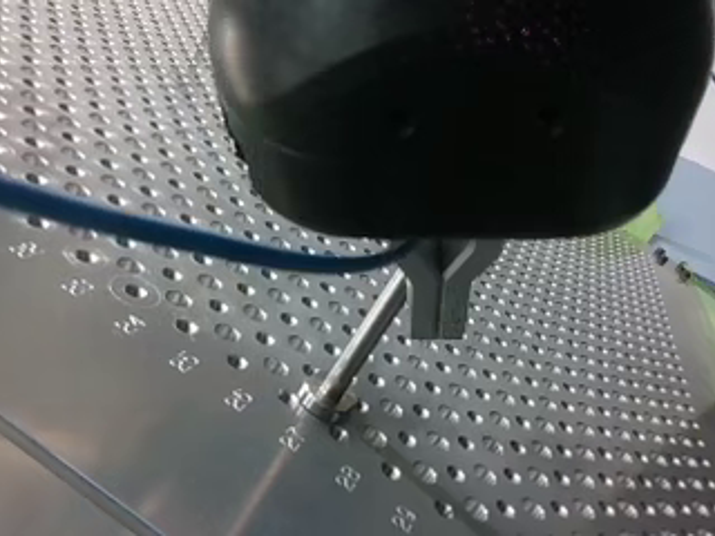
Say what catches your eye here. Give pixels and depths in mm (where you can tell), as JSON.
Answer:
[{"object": "blue cable", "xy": [132, 224]}, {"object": "perforated table", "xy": [602, 427], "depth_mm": 313}, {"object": "upright post", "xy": [363, 345], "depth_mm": 210}]

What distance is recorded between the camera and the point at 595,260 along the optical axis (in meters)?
0.580

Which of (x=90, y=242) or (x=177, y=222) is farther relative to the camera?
(x=177, y=222)

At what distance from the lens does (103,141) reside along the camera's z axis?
300 millimetres

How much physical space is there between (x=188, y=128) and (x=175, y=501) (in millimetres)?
240

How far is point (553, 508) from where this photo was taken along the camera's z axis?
0.242 meters

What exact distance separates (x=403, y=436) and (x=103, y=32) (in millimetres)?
319

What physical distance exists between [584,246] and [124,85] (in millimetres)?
407

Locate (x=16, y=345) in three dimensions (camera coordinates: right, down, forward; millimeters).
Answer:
(-88, 20, 180)

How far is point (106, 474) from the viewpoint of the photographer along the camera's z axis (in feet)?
0.525

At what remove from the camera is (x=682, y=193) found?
3.429 feet

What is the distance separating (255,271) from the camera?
273mm

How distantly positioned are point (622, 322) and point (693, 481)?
168 mm

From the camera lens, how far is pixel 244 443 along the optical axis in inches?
7.50

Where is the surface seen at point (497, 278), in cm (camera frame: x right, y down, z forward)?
(8.6, 0.6, 41.4)

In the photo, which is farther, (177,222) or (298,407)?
(177,222)

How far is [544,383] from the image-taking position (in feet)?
1.068

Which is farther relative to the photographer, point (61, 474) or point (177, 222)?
point (177, 222)
